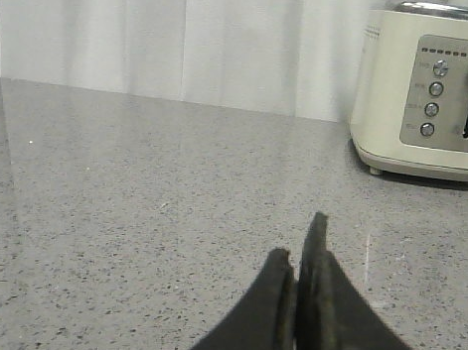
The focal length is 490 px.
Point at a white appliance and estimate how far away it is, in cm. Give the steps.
Pixel: (440, 62)
Opposite edges: (423, 176), (451, 5)
Size in the image = √((451 - 423)² + (176 - 5)²) = 173 px
True size ≈ 16.8 cm
Depth = focal length × true size / size in the image = 490 × 16.8 / 173 = 47.6 cm
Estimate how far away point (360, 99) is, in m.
0.577
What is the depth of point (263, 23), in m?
0.722
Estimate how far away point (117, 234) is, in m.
0.344
